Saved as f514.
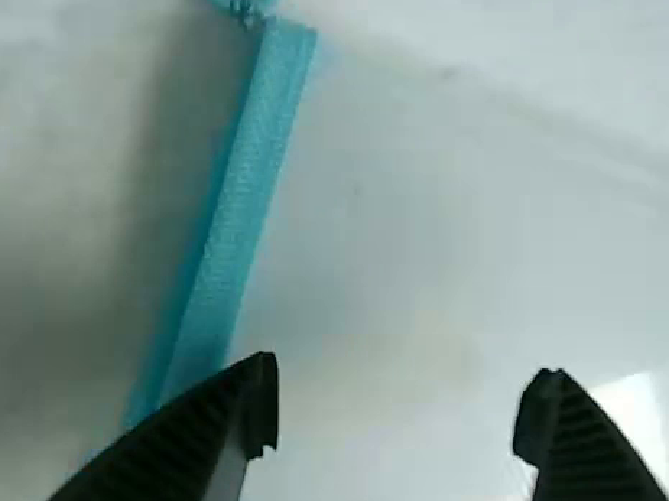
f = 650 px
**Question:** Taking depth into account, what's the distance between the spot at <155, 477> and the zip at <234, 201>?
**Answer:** 7.0cm.

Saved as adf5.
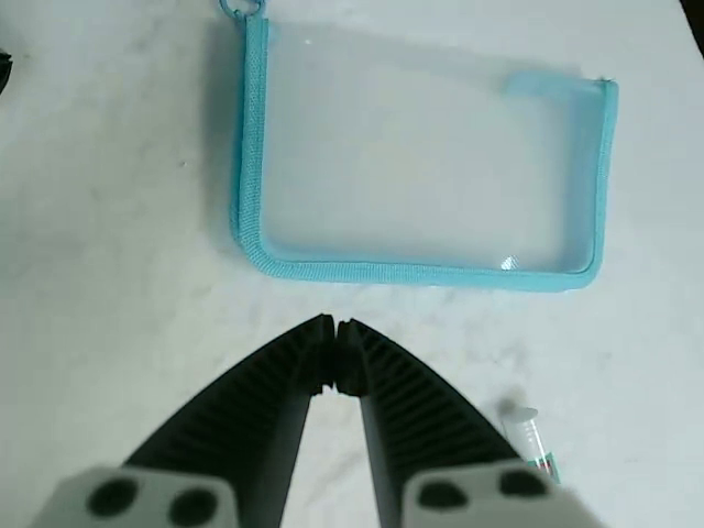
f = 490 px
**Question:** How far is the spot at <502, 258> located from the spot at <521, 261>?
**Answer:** 1.2cm.

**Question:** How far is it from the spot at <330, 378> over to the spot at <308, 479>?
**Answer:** 13.3cm.

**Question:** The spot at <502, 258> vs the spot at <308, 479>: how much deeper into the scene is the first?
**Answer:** 4.5cm.

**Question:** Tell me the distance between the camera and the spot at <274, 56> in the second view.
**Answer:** 25.7cm.

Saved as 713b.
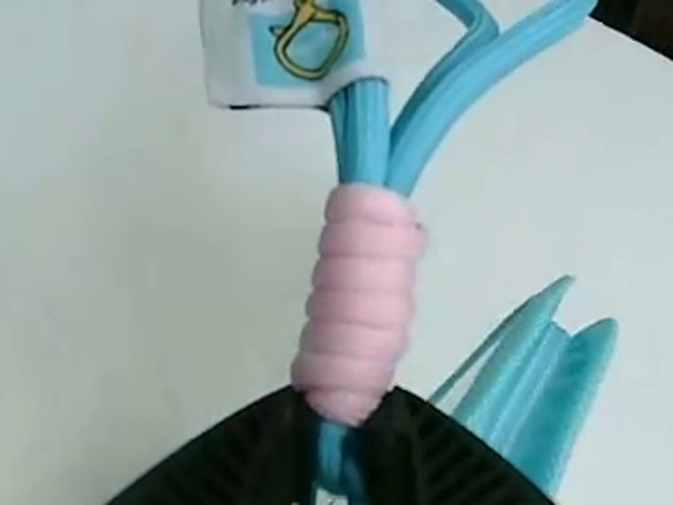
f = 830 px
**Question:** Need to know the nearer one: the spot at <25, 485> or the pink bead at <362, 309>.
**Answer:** The pink bead at <362, 309>.

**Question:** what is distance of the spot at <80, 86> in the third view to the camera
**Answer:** 43.7cm.

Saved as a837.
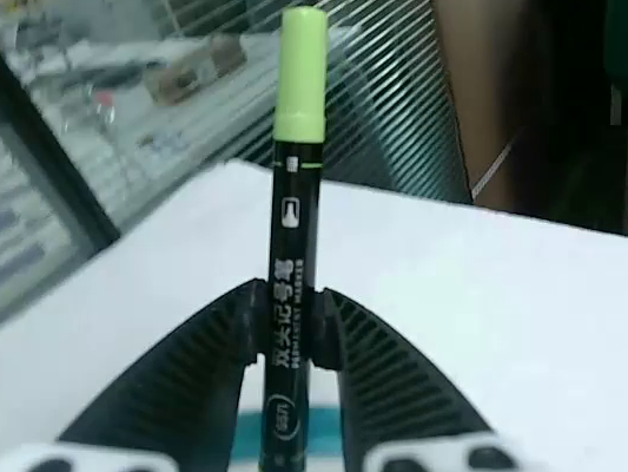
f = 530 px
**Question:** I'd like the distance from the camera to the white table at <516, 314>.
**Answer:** 38.8cm.

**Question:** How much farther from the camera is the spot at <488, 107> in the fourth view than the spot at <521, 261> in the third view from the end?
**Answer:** 106.1cm.

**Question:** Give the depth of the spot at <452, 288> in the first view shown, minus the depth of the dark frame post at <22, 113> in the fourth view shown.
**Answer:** -41.8cm.

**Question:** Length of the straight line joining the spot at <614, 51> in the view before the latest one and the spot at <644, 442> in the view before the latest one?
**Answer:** 20.7cm.

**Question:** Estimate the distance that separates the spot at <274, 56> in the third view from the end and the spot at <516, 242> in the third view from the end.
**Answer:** 16.8cm.

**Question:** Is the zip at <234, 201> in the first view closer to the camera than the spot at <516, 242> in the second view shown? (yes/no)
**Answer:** Yes.

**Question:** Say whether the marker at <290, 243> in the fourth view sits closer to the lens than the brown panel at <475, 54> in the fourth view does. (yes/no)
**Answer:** Yes.

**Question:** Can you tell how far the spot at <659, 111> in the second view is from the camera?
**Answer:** 33.4cm.

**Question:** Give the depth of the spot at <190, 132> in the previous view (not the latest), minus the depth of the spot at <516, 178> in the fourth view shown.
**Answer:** -112.9cm.

